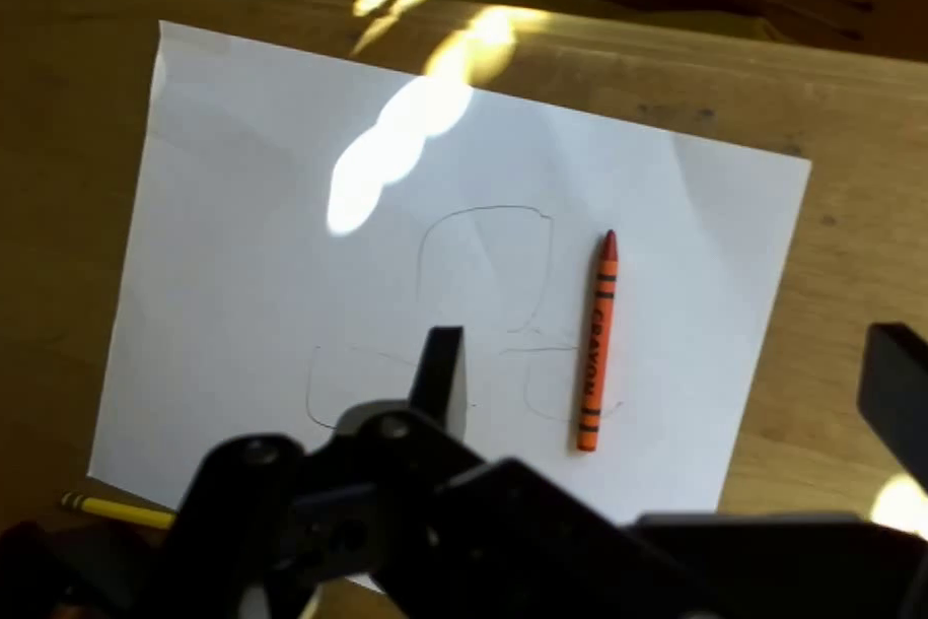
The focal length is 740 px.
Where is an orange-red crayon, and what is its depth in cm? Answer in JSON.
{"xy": [607, 270], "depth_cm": 28.3}
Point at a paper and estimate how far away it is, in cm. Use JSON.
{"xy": [277, 307], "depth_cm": 32.5}
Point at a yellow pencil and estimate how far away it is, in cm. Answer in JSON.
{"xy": [92, 503], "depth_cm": 34.7}
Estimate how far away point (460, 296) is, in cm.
30.5
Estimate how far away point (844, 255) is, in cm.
27.0
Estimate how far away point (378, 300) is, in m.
0.313
